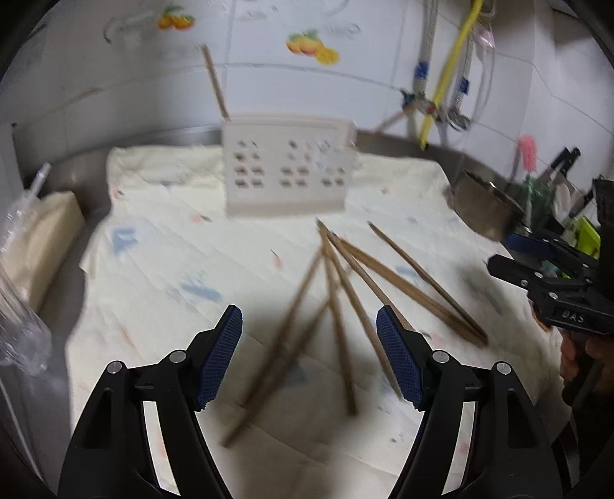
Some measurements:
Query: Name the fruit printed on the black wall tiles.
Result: The tiles are white; the printed fruit looks like citrus.
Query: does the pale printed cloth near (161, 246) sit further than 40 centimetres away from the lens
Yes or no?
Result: no
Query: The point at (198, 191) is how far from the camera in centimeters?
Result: 35.3
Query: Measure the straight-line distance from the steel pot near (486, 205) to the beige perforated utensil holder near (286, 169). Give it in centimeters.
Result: 38.5
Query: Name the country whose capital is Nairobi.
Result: Nairobi is the capital of Kenya.
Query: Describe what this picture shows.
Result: Several thin brown sticks lie on a pale cloth in front of a white slotted container, with black and blue gripper fingers in the foreground and a tiled wall behind.
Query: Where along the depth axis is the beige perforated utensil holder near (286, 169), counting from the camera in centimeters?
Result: 30.1
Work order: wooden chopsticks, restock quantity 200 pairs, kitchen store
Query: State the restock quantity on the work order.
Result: 200 pairs
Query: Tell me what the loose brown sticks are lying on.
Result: The brown sticks are lying on a pale printed cloth.
